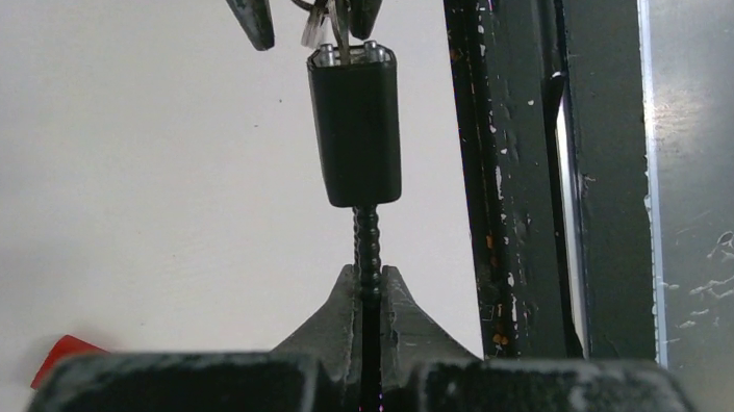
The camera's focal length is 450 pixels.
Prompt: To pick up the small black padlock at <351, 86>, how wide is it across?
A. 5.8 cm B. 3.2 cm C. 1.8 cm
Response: C

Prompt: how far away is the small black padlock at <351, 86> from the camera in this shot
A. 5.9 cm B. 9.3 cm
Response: B

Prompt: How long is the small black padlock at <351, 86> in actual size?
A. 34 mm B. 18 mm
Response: A

